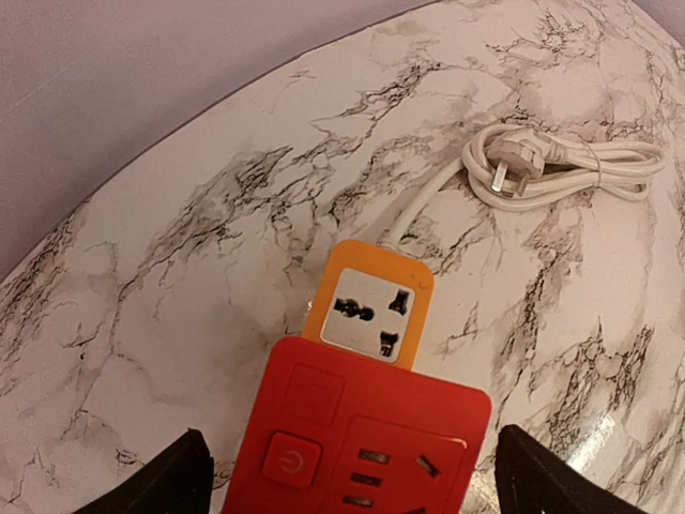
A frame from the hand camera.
Give the coordinates of the orange power strip relative to where the fingertips meet when the gripper is closed, in cm, camera axes x right, y down, z forward. (1.0, -5.4, 6.7)
